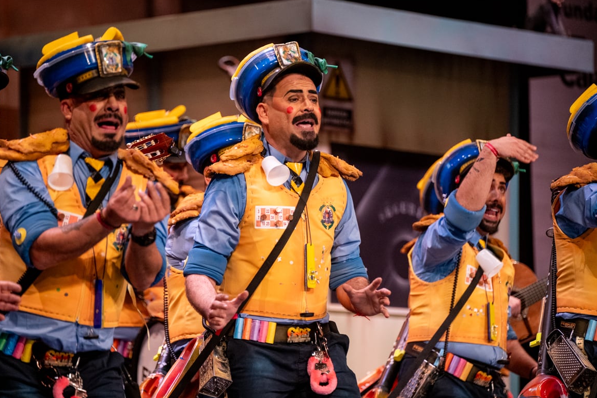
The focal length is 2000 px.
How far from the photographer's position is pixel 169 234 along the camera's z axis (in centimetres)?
1258

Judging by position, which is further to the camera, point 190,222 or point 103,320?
point 190,222

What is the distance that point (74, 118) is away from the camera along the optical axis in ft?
28.8

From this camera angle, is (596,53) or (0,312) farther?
(596,53)

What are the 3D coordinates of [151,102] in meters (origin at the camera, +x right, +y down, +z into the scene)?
(-1.52, -1.00, 20.70)

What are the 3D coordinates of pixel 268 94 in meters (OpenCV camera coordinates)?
(-0.14, -0.51, 9.69)

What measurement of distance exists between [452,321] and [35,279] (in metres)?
4.44

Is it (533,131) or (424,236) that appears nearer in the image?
(424,236)

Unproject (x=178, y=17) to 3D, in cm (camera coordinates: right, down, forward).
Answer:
(-118, -179, 1973)

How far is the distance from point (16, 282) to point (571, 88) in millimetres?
14537

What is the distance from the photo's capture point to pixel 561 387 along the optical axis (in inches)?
433

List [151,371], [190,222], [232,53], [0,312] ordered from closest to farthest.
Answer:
[0,312]
[190,222]
[151,371]
[232,53]

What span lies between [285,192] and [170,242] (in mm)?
3232

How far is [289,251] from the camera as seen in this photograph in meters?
9.05

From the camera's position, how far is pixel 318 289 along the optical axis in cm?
908

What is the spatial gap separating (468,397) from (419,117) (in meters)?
9.41

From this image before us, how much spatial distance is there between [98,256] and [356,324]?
10888 mm

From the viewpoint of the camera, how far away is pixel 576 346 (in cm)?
1089

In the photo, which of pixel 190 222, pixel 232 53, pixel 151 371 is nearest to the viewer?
pixel 190 222

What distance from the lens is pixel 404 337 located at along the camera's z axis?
13.1 m

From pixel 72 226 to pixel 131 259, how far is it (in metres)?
0.61

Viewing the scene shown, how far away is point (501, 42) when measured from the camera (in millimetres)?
20764

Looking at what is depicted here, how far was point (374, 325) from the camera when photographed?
1961cm
